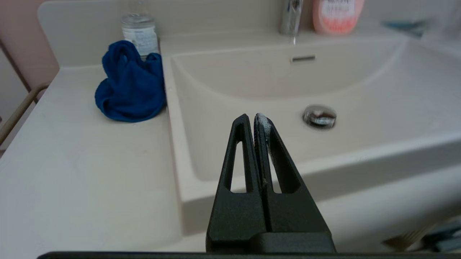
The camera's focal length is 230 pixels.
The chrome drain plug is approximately 65 mm in width.
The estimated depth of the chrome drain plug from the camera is 484 mm.
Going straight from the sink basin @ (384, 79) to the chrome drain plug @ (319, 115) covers 222 mm.
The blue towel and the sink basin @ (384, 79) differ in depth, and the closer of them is the blue towel.
